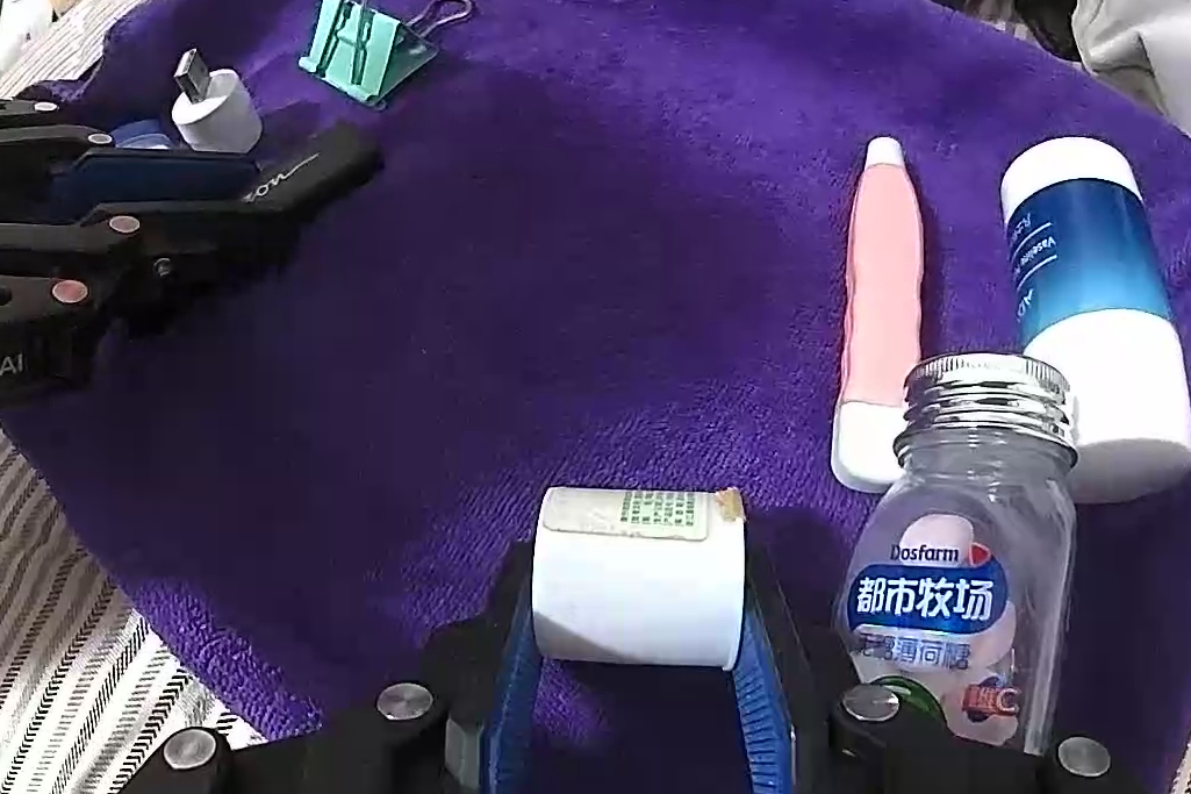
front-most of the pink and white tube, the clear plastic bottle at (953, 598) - the clear plastic bottle
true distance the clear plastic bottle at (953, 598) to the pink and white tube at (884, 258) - 0.08 m
